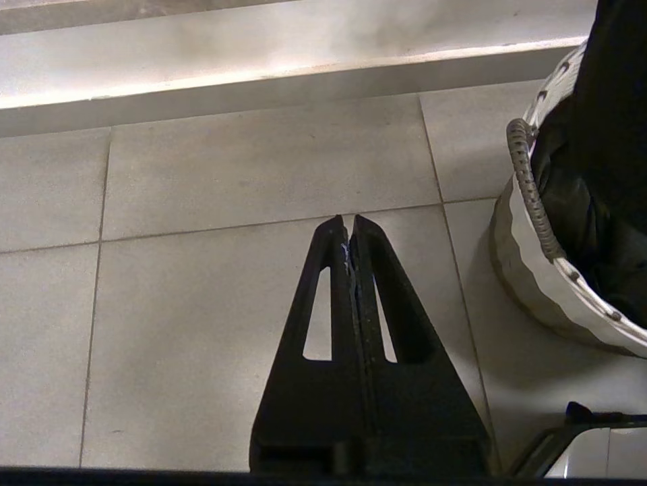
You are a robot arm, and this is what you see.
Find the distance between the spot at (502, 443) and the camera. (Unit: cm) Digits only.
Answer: 61.1
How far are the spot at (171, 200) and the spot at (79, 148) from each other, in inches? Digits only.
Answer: 8.4
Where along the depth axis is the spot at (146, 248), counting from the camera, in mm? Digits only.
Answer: 726
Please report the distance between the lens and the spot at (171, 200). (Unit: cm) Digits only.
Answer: 75.3
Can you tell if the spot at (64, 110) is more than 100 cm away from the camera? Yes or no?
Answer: no
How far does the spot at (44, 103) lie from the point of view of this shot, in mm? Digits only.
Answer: 742
